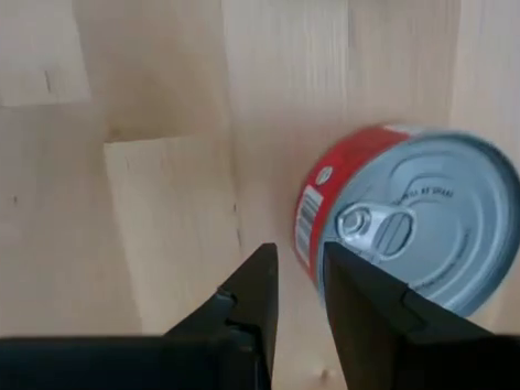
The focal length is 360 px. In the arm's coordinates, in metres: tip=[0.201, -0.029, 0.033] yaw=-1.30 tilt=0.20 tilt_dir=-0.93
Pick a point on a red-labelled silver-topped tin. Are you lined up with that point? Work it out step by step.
Red-labelled silver-topped tin: pixel (414, 221)
Where the gripper would land: (269, 215)
Error right in the image ≈ 0.049 m
Error up in the image ≈ 0.003 m
Image right, in the arm's axes = (cos(yaw), sin(yaw)) = (cos(-1.30), sin(-1.30)) = (0.267, -0.964)
Image up, in the arm's axes = (-sin(yaw), cos(yaw)) = (0.964, 0.267)
Move = error right · image right + error up · image up = 0.049 · (0.267, -0.964) + 0.003 · (0.964, 0.267) = (0.016, -0.046) m
New position = tip + move = (0.201, -0.029) + (0.016, -0.046) = (0.217, -0.075) m
Length of the move = √(0.016² + (-0.046)²) = 0.049 m
Lined up (within 0.02 m)? 0.049 ≥ 0.02, so no
